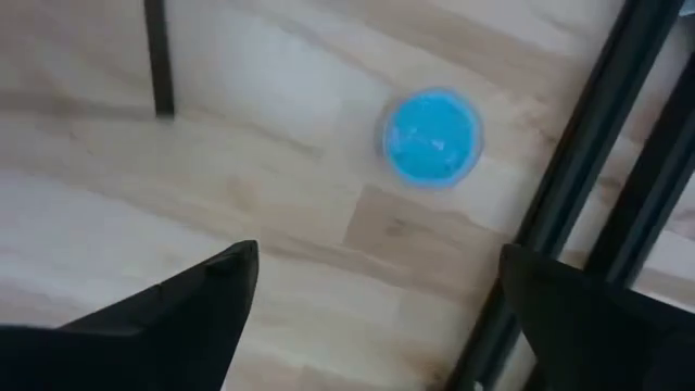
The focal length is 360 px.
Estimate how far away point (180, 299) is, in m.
0.068
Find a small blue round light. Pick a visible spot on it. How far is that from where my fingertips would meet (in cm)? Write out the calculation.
Where the fingertips would meet: at (382, 256), depth ≈ 10.9 cm
Small blue round light: at (432, 137), depth ≈ 18.6 cm
Forward = object depth − fingertip depth = 18.6 − 10.9 = 7.7 cm
Right of the fingertips ≈ 3.4 cm
Down from the fingertips ≈ -4.9 cm
Total distance = √(forward² + right² + down²) = √(7.7² + 3.4² + (-4.9)²) = 9.7 cm
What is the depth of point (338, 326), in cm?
24.0
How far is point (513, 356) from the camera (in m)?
0.251
